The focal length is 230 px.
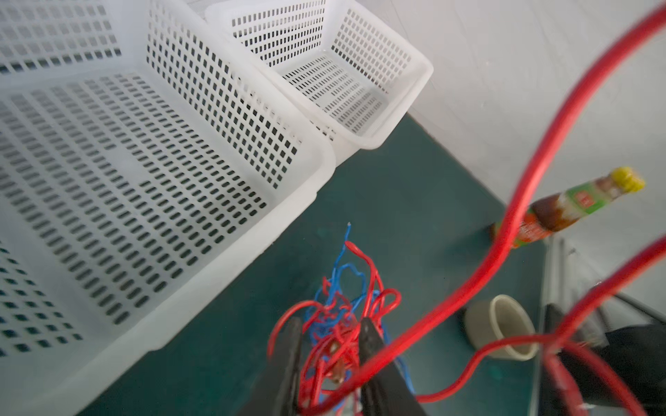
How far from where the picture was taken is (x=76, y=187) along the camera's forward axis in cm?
22.4

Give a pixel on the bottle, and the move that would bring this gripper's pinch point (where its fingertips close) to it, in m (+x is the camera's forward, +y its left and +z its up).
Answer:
(562, 209), offset (0.254, -0.350, 0.037)

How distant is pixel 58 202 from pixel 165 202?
0.08 m

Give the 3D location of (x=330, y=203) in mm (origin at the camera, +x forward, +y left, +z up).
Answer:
(338, -1, -5)

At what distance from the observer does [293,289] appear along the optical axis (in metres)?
0.26

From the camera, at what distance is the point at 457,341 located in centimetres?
30.6

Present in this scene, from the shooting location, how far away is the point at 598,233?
0.49 meters

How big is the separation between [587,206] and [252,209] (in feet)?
1.50

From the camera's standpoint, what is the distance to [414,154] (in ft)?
1.57

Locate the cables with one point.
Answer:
(519, 205)

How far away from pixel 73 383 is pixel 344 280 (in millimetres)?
230

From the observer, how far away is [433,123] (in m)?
0.59

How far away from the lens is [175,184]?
0.852 ft

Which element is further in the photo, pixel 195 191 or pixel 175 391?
pixel 195 191

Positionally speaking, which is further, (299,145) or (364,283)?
(364,283)

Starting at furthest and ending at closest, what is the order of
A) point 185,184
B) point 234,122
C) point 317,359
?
1. point 234,122
2. point 185,184
3. point 317,359

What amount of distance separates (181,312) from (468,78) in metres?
0.61

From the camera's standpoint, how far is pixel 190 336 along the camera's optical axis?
0.21 m

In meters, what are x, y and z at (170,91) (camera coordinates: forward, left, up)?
(0.311, 0.212, 0.135)
